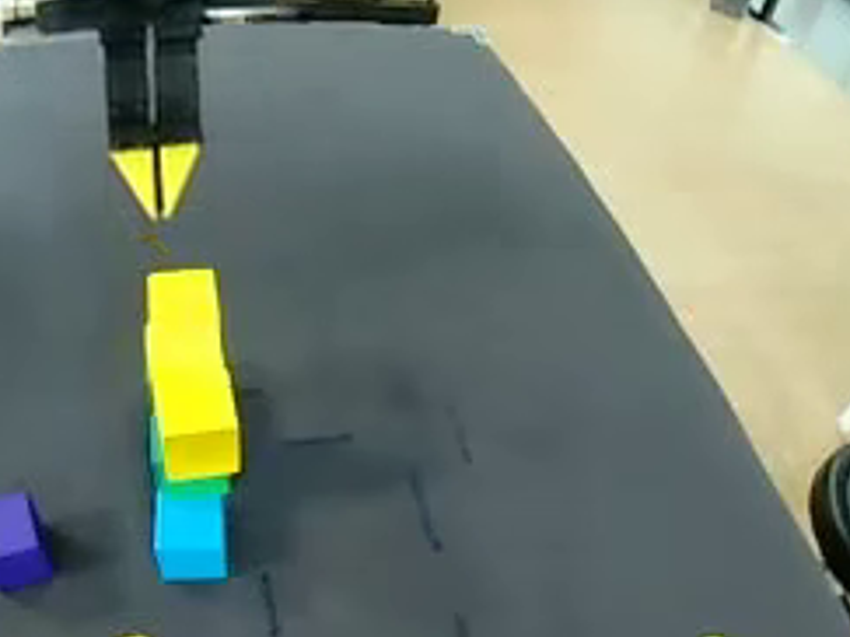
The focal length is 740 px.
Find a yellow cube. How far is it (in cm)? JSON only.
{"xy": [194, 397], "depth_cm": 27.1}
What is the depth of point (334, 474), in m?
0.367
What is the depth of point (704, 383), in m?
0.465
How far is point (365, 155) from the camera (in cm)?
55.9
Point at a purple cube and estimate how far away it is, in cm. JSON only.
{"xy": [5, 530], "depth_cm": 27.5}
